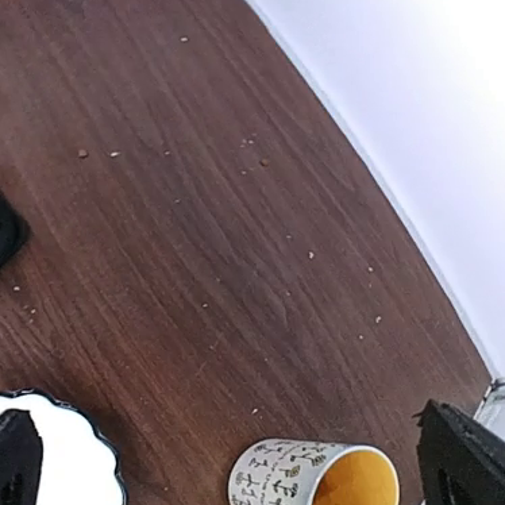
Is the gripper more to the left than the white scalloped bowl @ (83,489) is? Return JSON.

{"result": false}

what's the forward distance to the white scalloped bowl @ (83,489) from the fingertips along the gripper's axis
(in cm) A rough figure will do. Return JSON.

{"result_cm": 10}

